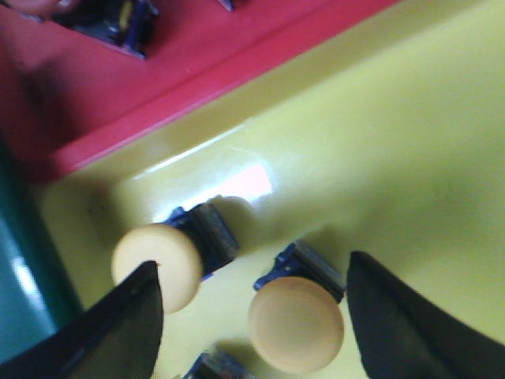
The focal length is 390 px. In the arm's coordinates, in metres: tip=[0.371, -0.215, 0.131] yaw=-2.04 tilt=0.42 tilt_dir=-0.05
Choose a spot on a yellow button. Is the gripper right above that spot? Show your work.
Yellow button: at (295, 320)
Spot straight below the gripper: (288, 245)
Offset right in the picture ≈ 0.008 m
Offset up in the picture ≈ -0.021 m
Picture right, in the arm's axes = (cos(yaw), sin(yaw)) = (cos(-2.04), sin(-2.04)) = (-0.452, -0.892)
Picture up, in the arm's axes = (-sin(yaw), cos(yaw)) = (0.892, -0.452)
Move = offset right · picture right + offset up · picture up = 0.008 · (-0.452, -0.892) + (-0.021) · (0.892, -0.452) = (-0.022, 0.002) m
Target = tip + move = (0.371, -0.215) + (-0.022, 0.002) = (0.349, -0.213) m
Length of the move = √((-0.022)² + 0.002²) = 0.022 m
Lined up (within 0.02 m)? 0.022 ≥ 0.02, so no
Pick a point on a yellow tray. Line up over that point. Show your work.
Yellow tray: at (365, 146)
Spot straight below the gripper: (288, 245)
Offset right in the picture ≈ 0.042 m
Offset up in the picture ≈ 0.052 m
Picture right, in the arm's axes = (cos(yaw), sin(yaw)) = (cos(-2.04), sin(-2.04)) = (-0.452, -0.892)
Picture up, in the arm's axes = (-sin(yaw), cos(yaw)) = (0.892, -0.452)
Move = offset right · picture right + offset up · picture up = 0.042 · (-0.452, -0.892) + 0.052 · (0.892, -0.452) = (0.027, -0.061) m
Target = tip + move = (0.371, -0.215) + (0.027, -0.061) = (0.398, -0.276) m
Length of the move = √(0.027² + (-0.061)²) = 0.067 m
Already lined up (within 0.02 m)? 0.067 ≥ 0.02, so no
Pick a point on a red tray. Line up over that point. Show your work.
Red tray: at (80, 99)
Spot straight below the gripper: (288, 245)
Offset right in the picture ≈ -0.127 m
Offset up in the picture ≈ 0.088 m
Picture right, in the arm's axes = (cos(yaw), sin(yaw)) = (cos(-2.04), sin(-2.04)) = (-0.452, -0.892)
Picture up, in the arm's axes = (-sin(yaw), cos(yaw)) = (0.892, -0.452)
Move = offset right · picture right + offset up · picture up = -0.127 · (-0.452, -0.892) + 0.088 · (0.892, -0.452) = (0.136, 0.074) m
Target = tip + move = (0.371, -0.215) + (0.136, 0.074) = (0.507, -0.141) m
Length of the move = √(0.136² + 0.074²) = 0.155 m
Already lined up (within 0.02 m)? 0.155 ≥ 0.02, so no
